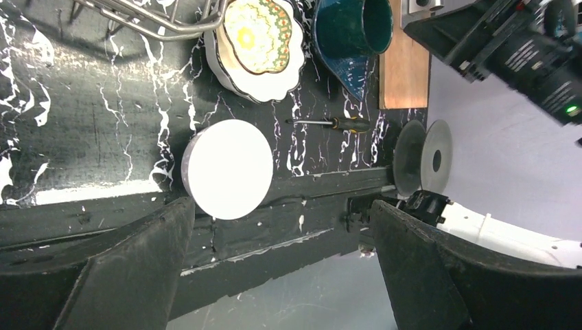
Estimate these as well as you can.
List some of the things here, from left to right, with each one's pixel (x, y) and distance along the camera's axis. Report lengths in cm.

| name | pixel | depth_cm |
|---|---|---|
| white scalloped bowl | [222, 58] | 31.2 |
| white round container | [226, 168] | 32.5 |
| floral patterned dish | [261, 68] | 35.8 |
| dark green mug | [345, 28] | 41.4 |
| blue plate | [351, 71] | 51.3 |
| screwdriver | [355, 124] | 53.5 |
| wooden cutting board | [404, 67] | 66.1 |

